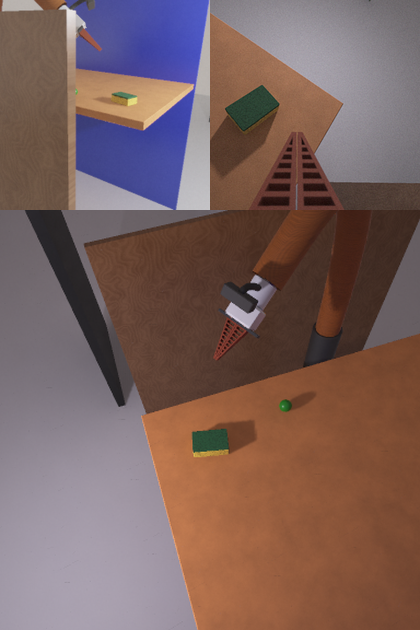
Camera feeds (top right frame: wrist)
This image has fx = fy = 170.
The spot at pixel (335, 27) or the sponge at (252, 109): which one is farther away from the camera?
spot at pixel (335, 27)

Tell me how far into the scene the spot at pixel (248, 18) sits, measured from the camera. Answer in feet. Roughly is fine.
5

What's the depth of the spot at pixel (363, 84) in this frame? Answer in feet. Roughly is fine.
6

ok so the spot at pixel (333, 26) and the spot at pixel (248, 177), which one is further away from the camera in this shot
spot at pixel (333, 26)

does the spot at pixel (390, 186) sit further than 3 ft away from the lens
no

